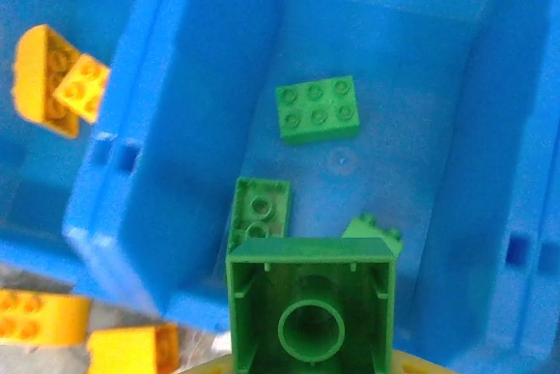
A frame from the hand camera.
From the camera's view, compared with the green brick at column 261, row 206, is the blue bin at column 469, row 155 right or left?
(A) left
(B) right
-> B
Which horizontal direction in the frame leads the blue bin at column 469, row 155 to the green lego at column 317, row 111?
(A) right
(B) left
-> B
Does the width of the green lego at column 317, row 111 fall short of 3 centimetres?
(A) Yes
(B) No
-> B
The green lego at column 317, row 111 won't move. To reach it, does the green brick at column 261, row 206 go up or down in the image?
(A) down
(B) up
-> B
